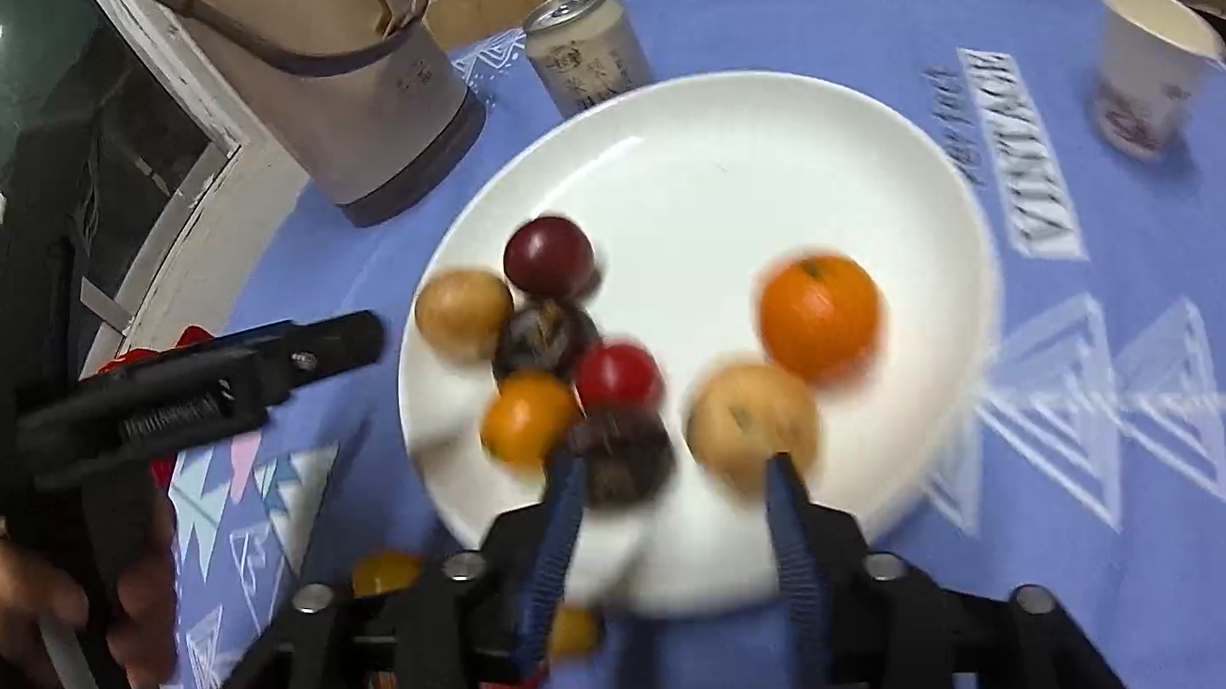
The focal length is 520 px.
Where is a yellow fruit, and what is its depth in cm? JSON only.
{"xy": [464, 313], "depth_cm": 20.9}
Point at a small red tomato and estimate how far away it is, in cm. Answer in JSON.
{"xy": [619, 375], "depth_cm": 18.0}
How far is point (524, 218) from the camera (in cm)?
27.3
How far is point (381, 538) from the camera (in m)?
0.217
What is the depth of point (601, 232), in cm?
26.1
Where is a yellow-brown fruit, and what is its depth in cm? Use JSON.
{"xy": [754, 422], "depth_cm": 15.3}
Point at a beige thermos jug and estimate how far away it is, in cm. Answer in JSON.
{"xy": [307, 35], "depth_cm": 23.1}
